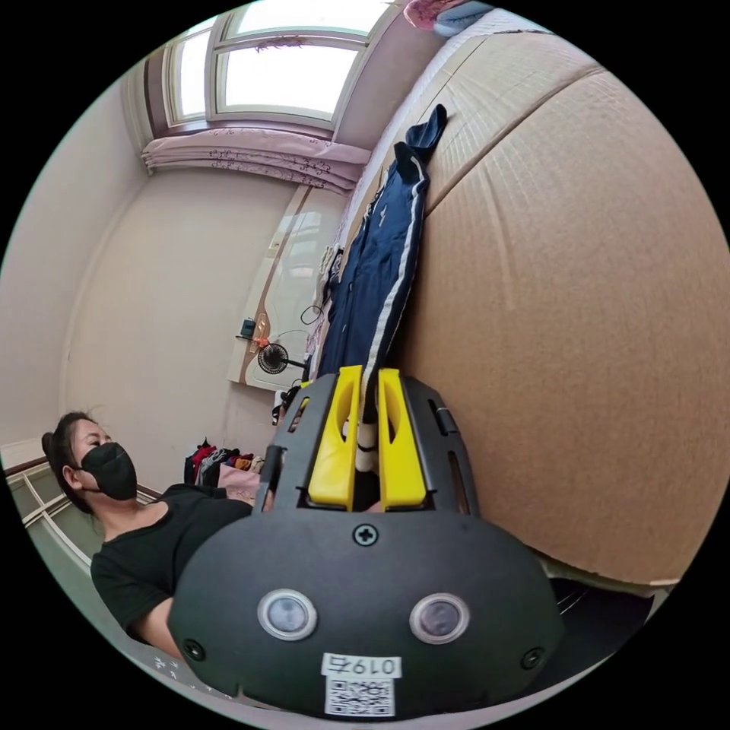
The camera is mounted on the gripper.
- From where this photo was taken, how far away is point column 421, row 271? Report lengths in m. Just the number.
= 0.232
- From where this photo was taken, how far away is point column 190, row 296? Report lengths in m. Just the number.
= 1.656
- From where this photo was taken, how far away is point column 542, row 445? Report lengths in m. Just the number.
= 0.083
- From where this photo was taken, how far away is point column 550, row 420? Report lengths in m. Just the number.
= 0.082
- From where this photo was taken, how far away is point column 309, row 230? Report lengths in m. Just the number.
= 1.960
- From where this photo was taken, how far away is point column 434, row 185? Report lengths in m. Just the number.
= 0.225
